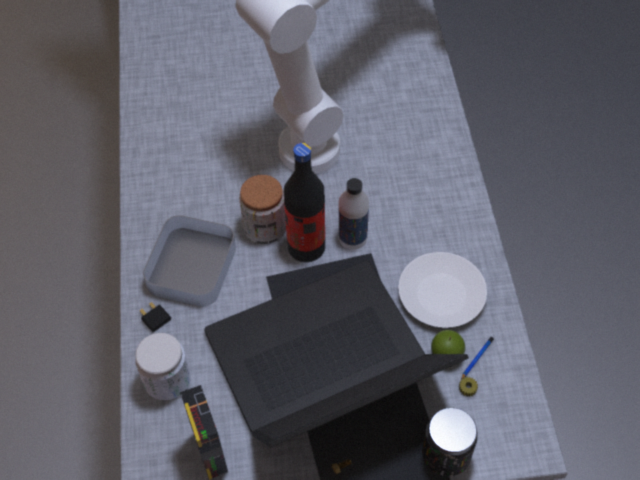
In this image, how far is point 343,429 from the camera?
5.350 ft

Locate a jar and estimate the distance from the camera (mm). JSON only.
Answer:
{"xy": [262, 209], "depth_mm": 1760}

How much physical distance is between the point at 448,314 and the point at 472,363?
111mm

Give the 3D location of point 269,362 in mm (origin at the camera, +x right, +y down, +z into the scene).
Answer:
(-92, 224, 1692)

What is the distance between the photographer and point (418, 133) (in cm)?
201.6

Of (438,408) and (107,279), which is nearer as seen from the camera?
(438,408)

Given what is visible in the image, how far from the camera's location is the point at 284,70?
171.0 cm

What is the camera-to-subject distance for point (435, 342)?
167.3 centimetres

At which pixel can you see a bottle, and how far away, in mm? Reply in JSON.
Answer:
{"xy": [304, 209], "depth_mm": 1685}

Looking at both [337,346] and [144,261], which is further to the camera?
[144,261]

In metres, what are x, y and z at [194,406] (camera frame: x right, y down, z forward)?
(-0.200, 0.265, 1.476)

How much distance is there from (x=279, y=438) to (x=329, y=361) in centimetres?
30.0

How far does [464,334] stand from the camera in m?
1.736

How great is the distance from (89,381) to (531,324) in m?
1.241

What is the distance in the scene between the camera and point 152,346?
5.279ft

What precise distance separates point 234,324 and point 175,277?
0.166 m

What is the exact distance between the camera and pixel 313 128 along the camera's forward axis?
184.2 cm

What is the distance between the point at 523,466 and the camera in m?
1.590

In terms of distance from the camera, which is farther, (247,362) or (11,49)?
(11,49)
